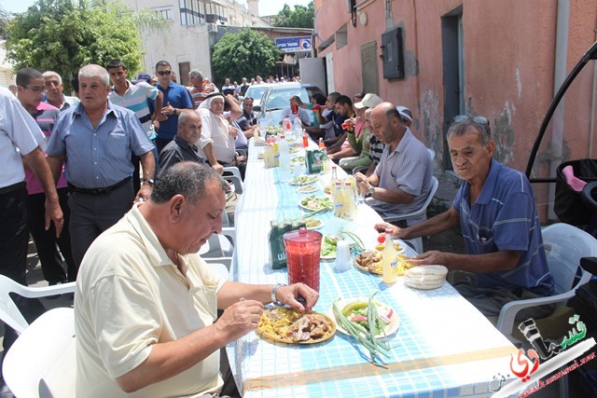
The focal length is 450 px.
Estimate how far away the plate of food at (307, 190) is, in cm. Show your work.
Edge pixels: (296, 191), (318, 188)
Actual size ~ 17.9 cm
Size in the image = sqrt((318 - 296)**2 + (191 - 188)**2) = 22 px
Depth = focal length * actual size / size in the image = 450 * 17.9 / 22 = 366.1 cm
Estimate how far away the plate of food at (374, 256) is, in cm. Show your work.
Edge pixels: (355, 265), (409, 257)
Actual size ~ 24.4 cm
Size in the image = sqrt((409 - 355)**2 + (265 - 257)**2) = 55 px
Depth = focal length * actual size / size in the image = 450 * 24.4 / 55 = 199.6 cm
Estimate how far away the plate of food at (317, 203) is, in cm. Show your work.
Edge pixels: (298, 203), (332, 201)
Actual size ~ 22.8 cm
Size in the image = sqrt((332 - 298)**2 + (203 - 201)**2) = 34 px
Depth = focal length * actual size / size in the image = 450 * 22.8 / 34 = 301.8 cm
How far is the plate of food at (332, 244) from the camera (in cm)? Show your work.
Edge pixels: (320, 254), (365, 247)
Actual size ~ 22.6 cm
Size in the image = sqrt((365 - 320)**2 + (254 - 247)**2) = 46 px
Depth = focal length * actual size / size in the image = 450 * 22.6 / 46 = 221.1 cm
